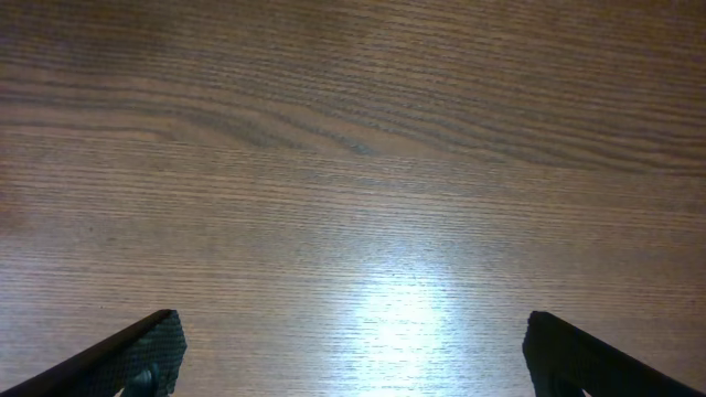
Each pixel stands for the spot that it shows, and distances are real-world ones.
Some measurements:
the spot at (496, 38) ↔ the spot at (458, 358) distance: 19.2 centimetres.
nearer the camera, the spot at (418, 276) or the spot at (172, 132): The spot at (172, 132).
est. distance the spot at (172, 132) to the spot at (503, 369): 24.8 centimetres.
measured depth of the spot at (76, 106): 16.5 centimetres.
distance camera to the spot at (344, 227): 19.8 centimetres.
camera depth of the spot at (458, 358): 23.0 centimetres.
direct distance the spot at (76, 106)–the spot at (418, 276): 19.6 centimetres.
